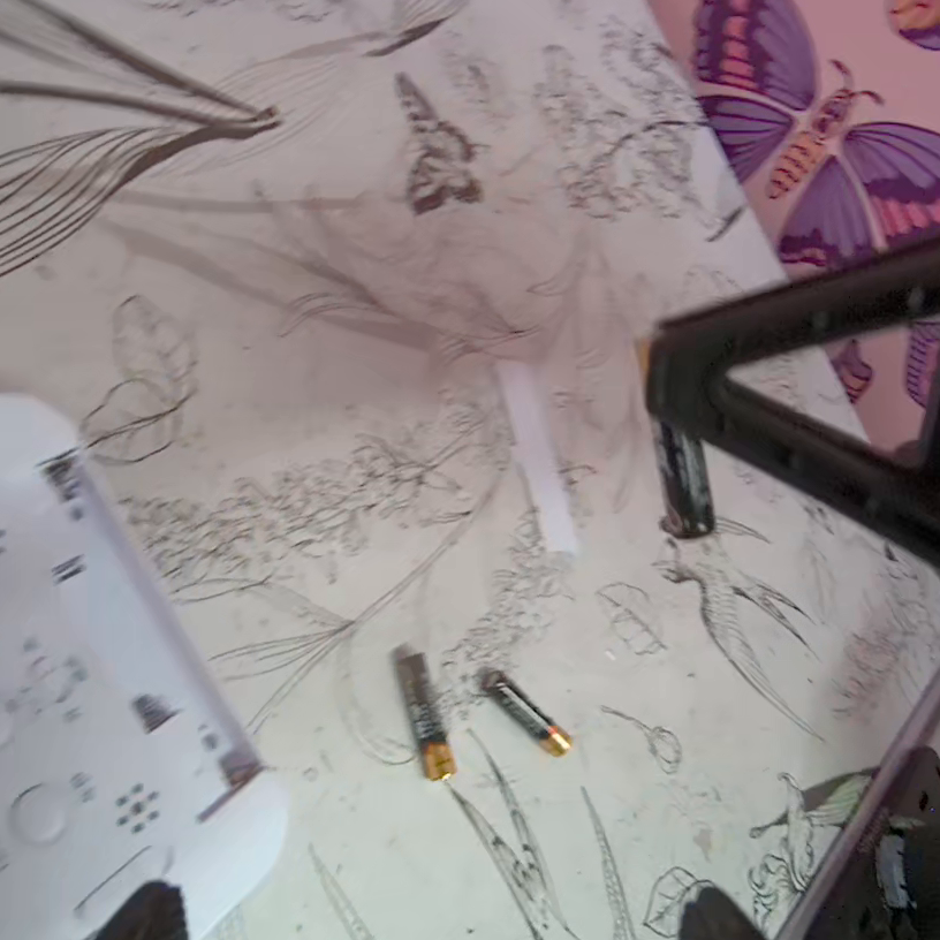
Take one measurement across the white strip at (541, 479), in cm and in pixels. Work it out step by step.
True size ~ 9.6 cm
Opposite edges: (515, 362), (558, 552)
Size in pixels = sqrt((558 - 515)**2 + (552 - 362)**2) = 195 px
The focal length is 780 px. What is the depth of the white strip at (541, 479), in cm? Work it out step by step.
Depth = focal length * true size / size in pixels = 780 * 9.6 / 195 = 38.4 cm
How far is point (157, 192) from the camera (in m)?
0.309
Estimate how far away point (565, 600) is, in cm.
36.6
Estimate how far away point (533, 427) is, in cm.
39.5
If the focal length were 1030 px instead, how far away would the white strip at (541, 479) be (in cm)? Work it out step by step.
Depth = focal length * true size / size in pixels = 1030 * 9.6 / 195 = 50.7 cm
